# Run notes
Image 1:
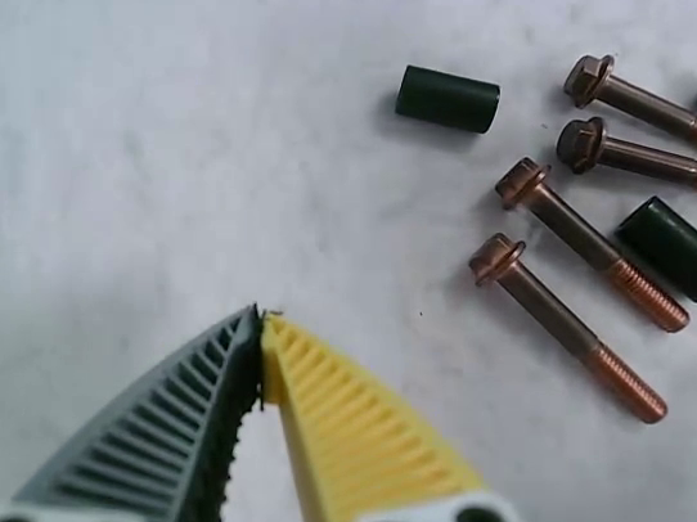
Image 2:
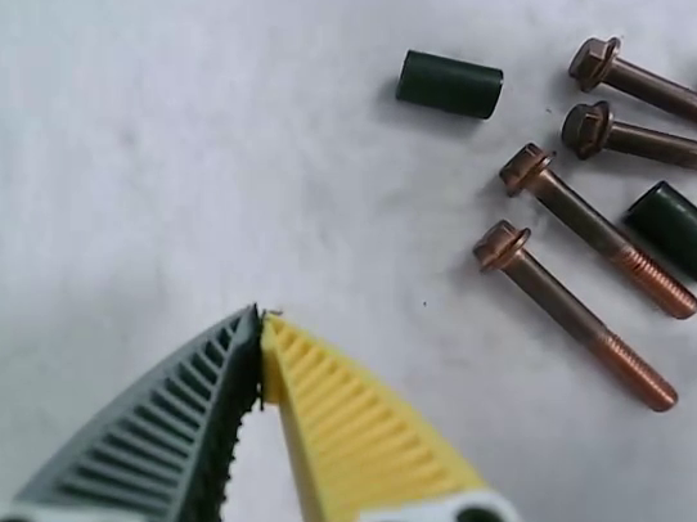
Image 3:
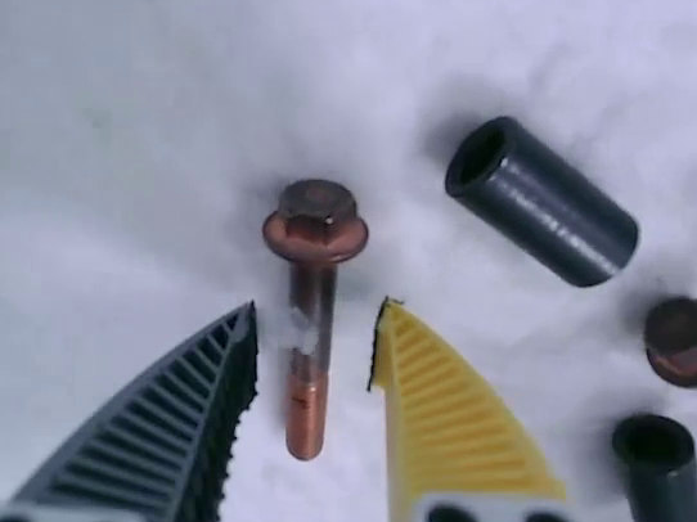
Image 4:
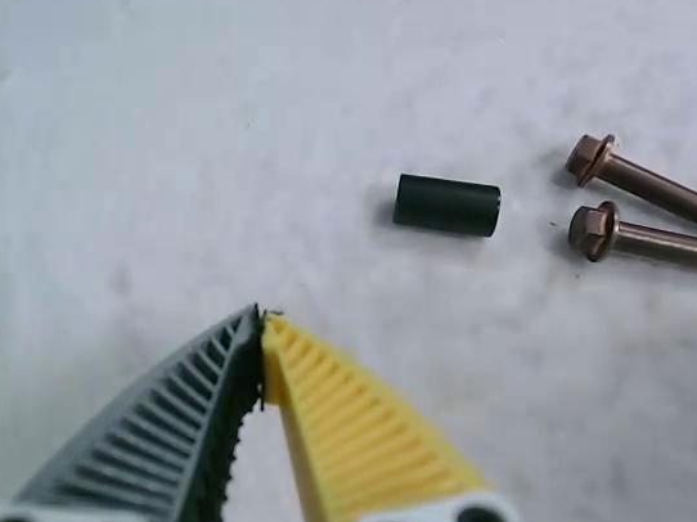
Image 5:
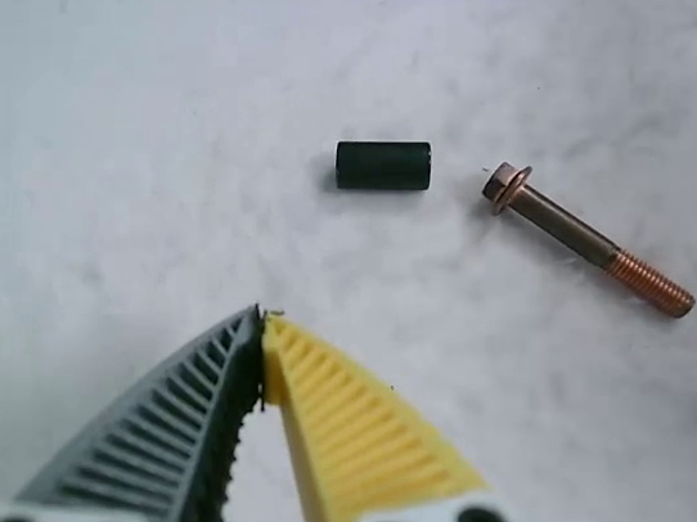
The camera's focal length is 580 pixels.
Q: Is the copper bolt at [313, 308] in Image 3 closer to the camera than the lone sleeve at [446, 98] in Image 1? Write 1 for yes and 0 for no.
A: 1
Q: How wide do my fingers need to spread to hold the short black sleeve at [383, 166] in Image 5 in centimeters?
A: 1.6 cm
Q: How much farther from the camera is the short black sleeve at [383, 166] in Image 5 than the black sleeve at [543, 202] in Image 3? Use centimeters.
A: 10.0 cm
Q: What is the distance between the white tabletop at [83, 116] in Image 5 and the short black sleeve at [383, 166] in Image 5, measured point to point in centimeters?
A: 12.2 cm
